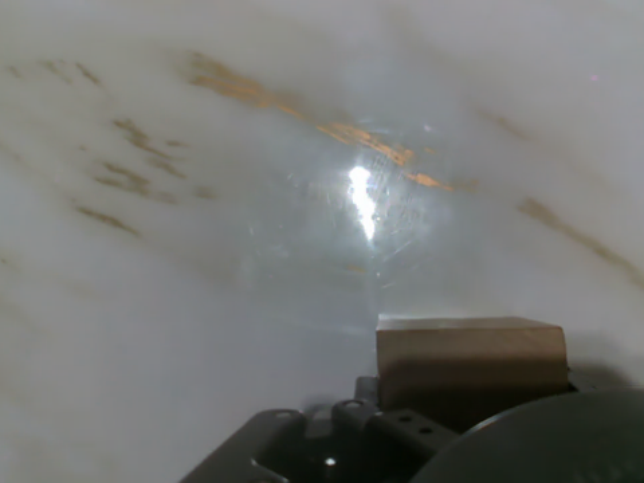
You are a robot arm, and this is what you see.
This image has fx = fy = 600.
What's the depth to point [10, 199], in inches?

~10.5 inches

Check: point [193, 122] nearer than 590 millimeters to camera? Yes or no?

Yes

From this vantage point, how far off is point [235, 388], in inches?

~9.9 inches

